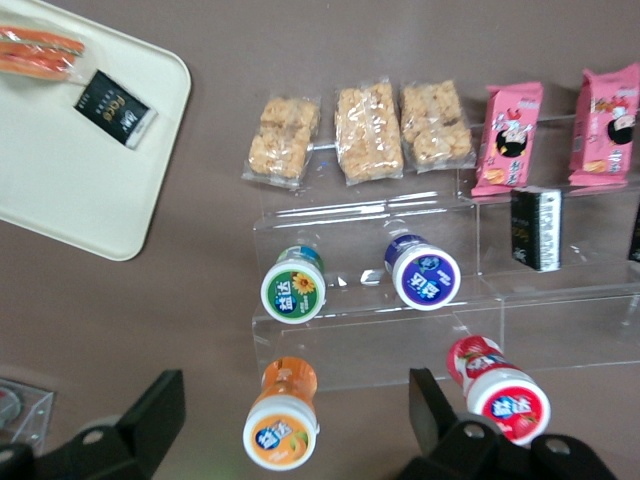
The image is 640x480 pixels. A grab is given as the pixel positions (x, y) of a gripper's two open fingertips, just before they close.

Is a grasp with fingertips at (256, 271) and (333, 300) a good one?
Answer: Yes

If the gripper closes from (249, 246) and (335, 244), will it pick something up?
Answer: No

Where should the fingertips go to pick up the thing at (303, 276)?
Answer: [[256, 270], [334, 295]]

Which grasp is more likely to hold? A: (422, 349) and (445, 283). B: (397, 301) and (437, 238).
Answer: B

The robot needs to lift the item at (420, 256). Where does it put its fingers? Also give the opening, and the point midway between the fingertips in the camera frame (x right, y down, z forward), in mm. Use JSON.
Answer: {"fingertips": [[388, 299], [451, 243]], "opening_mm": 77, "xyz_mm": [88, 28, 354]}

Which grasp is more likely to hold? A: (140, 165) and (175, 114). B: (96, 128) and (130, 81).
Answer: B

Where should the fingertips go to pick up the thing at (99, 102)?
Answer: [[103, 136], [138, 85]]

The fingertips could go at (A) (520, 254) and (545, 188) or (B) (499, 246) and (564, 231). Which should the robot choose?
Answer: B

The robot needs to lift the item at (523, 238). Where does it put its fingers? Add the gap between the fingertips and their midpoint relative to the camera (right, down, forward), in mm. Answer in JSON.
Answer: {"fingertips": [[498, 226], [567, 216]], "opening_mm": 67, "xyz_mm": [202, -18, 371]}

